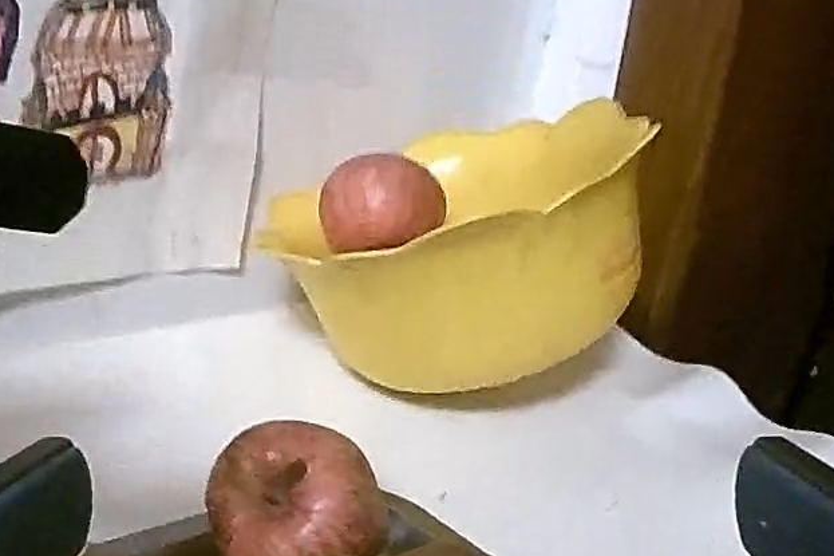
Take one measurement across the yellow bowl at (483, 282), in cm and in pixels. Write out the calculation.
Actual span ~ 16.5 cm
Edge pixels: (302, 295), (639, 224)
Apparent span = sqrt((639 - 302)**2 + (295 - 224)**2) = 344 px
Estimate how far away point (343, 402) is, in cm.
49.9
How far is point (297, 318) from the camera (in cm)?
57.3
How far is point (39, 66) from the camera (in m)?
0.46
